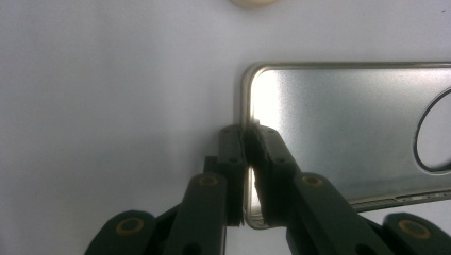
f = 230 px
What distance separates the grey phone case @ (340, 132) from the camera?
12.1 cm

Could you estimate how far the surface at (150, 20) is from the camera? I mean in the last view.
8.7 cm

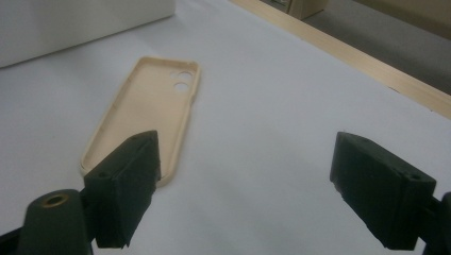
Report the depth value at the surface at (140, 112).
24.6 cm

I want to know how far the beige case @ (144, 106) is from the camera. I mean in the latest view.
25.1 cm

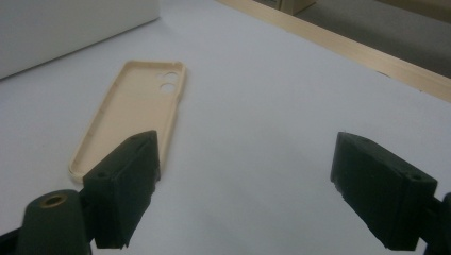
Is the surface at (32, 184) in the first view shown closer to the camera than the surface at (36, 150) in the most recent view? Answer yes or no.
Yes

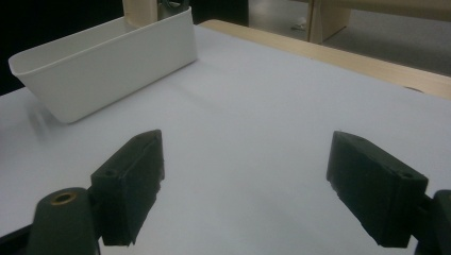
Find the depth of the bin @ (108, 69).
34.9 cm

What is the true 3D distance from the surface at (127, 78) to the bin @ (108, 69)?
3.4 cm

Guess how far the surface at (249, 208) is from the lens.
22.0 cm

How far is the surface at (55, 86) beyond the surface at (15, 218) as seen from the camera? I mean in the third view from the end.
8.7 cm

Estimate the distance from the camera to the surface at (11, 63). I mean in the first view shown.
8.1 cm

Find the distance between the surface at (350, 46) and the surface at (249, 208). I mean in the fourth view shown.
199.6 cm

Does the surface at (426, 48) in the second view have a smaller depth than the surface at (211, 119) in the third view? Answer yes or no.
No

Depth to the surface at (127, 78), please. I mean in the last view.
37.6 cm

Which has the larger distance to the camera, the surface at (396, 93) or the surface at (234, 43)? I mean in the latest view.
The surface at (234, 43)

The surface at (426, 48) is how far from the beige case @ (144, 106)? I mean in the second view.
229.1 cm

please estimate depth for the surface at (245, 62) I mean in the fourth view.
42.6 cm

